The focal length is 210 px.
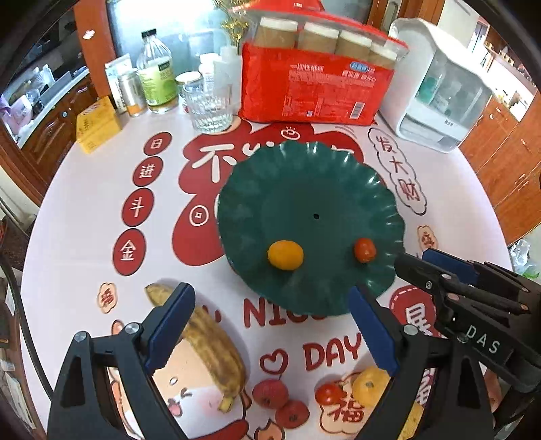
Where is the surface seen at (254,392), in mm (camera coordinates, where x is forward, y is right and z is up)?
(153, -14, -155)

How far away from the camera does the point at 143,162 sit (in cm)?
29.1

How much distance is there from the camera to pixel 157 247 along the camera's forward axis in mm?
231

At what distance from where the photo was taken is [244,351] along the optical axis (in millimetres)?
188

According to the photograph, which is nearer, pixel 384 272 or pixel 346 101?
pixel 384 272

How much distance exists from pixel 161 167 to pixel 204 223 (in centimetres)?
13.3

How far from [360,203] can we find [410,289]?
0.466 feet

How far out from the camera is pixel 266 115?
326 mm

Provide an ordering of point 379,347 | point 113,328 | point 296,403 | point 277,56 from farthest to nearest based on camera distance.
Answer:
point 277,56
point 113,328
point 296,403
point 379,347

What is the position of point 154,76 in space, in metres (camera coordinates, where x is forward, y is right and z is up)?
(0.275, -0.222, 0.295)

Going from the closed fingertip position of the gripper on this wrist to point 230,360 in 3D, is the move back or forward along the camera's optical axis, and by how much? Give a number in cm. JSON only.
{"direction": "forward", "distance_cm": 2.8}

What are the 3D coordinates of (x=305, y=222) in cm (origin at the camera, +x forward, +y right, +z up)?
(25.2, 4.5, 0.8)

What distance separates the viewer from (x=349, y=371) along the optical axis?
182 mm

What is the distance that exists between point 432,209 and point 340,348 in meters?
0.298

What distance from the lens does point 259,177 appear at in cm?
26.6

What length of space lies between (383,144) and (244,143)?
284 mm

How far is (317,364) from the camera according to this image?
0.186m

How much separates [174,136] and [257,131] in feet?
0.494

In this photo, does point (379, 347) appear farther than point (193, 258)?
No

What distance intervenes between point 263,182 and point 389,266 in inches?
7.56

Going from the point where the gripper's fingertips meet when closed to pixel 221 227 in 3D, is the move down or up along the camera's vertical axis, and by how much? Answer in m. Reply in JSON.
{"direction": "up", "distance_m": 0.037}

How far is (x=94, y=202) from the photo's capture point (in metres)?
0.250

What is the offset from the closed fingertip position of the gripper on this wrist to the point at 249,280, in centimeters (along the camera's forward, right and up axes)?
(6.9, -2.0, -1.5)

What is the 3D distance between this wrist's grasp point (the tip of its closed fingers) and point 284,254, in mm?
79

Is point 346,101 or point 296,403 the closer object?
point 296,403

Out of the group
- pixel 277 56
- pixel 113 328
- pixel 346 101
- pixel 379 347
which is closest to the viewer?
pixel 379 347

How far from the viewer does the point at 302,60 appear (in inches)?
9.03
